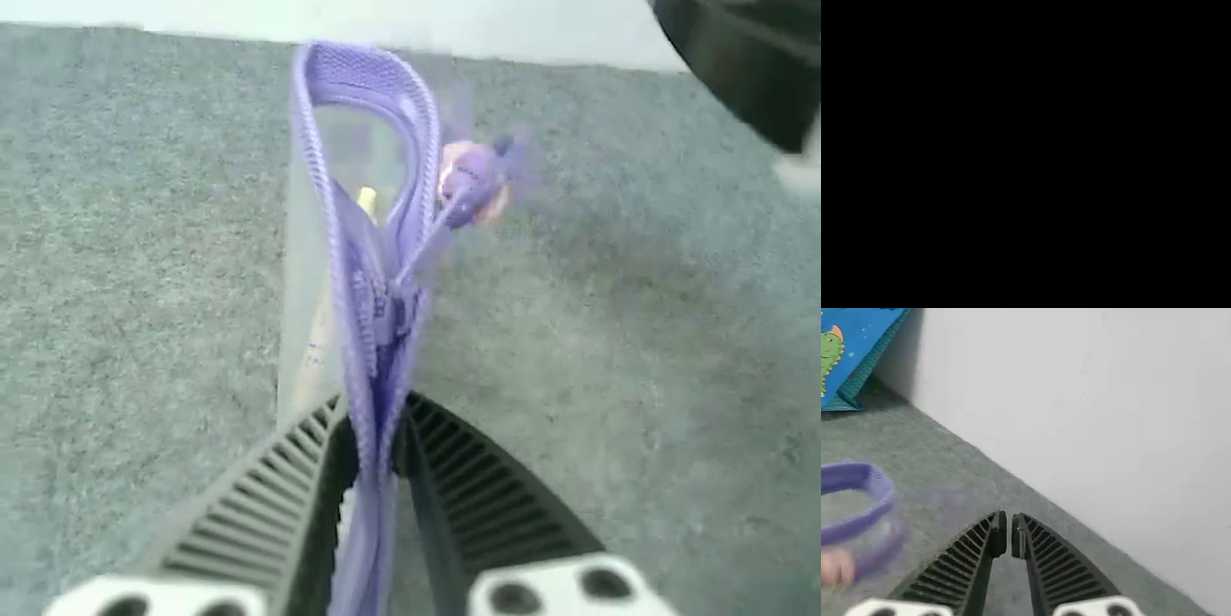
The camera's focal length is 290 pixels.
From the camera, how far is the white wall at (1090,404)? 41.3 cm.
What's the as-the-crow-flies distance from the white wall at (1090,404) to pixel (1058,532)? 20.2 cm.
Okay, pixel (1058,532) versus pixel (1139,365): which one's closer to the camera? Pixel (1139,365).
Does the gap between the lens and pixel (876,333) exceed 70 cm? (Y/N) N.
How far into the scene is pixel (927,335), counting from the camera? 50.4 cm.
Pixel (974,475) is how far from the camera? 48.8 cm.
